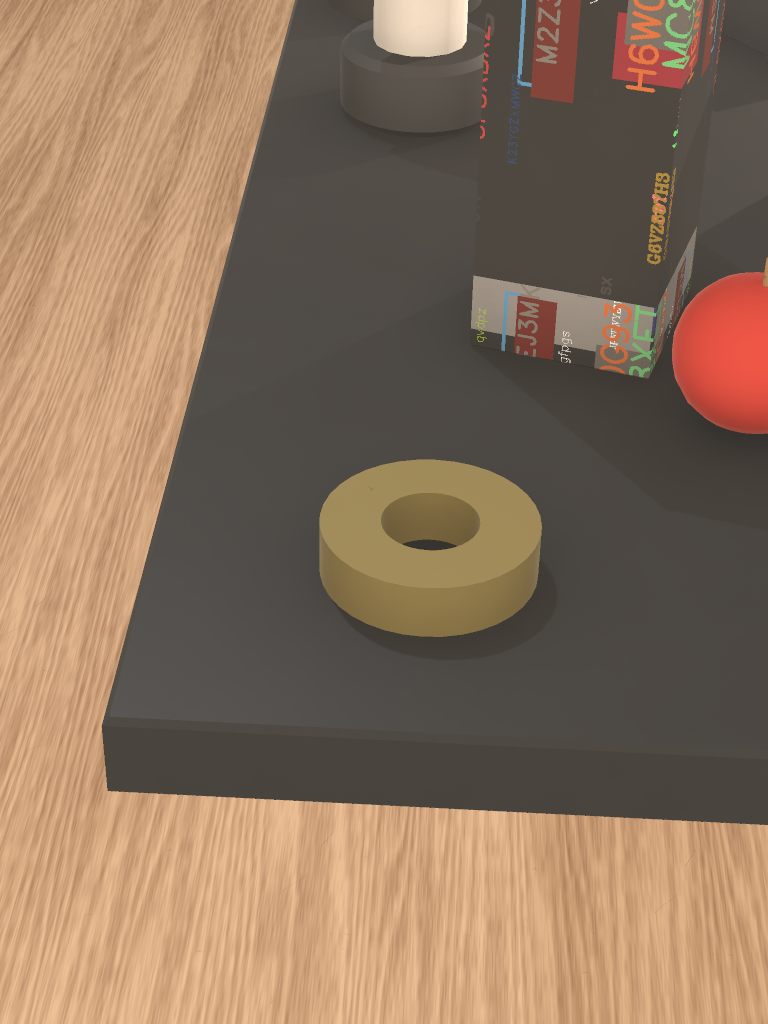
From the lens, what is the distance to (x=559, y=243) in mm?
704

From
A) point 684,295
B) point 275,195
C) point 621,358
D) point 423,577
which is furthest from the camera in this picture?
point 275,195

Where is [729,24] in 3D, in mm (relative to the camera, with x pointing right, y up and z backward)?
(183, 258, -1010)

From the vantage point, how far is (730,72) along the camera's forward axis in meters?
0.974

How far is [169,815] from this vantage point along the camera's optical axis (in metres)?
1.577

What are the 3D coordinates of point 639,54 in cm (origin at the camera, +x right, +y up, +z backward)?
(8.8, 15.7, -65.4)

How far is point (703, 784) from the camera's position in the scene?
0.560m

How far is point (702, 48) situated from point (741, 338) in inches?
4.28

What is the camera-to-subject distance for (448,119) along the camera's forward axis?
35.25 inches

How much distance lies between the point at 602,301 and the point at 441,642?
0.180 metres

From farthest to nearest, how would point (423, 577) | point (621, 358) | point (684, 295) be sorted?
point (684, 295)
point (621, 358)
point (423, 577)

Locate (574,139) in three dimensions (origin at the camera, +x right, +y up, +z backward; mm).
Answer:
(68, 133, -680)

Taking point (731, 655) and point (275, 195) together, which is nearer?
point (731, 655)

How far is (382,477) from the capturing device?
0.632 meters

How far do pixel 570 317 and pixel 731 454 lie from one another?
0.277ft

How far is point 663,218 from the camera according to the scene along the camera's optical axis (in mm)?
685

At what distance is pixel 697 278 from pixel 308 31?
320mm

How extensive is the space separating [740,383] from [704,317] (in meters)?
0.027

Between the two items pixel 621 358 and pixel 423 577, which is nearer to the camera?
pixel 423 577

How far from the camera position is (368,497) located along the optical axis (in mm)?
622

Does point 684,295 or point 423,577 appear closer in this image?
point 423,577

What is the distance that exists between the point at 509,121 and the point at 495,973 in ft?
2.969

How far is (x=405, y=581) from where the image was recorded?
585 mm
